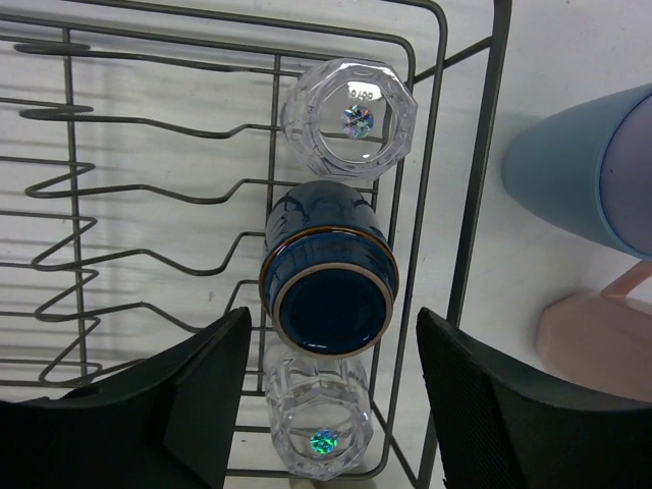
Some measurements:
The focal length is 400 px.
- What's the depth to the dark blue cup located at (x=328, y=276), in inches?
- 6.2 in
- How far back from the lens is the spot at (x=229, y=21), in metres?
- 0.226 m
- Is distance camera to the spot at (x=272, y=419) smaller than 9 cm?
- no
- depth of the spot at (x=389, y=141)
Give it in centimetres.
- 16.0 cm
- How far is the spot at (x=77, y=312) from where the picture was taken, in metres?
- 0.258 m
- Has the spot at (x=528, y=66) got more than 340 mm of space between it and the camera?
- no
